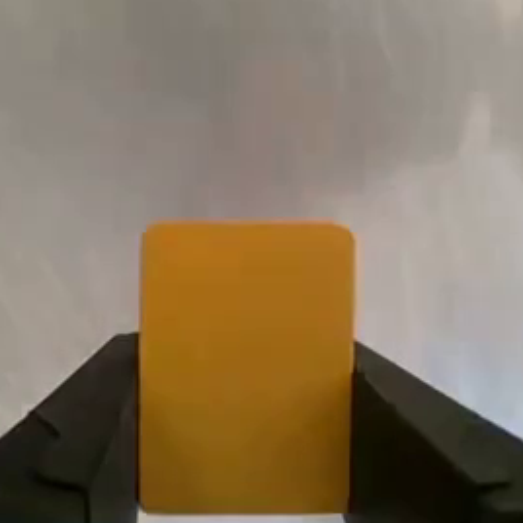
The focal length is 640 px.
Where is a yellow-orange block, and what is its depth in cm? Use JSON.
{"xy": [248, 363], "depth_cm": 8.4}
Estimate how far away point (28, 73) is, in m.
0.15
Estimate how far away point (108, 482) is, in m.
0.06
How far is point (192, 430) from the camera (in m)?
0.08
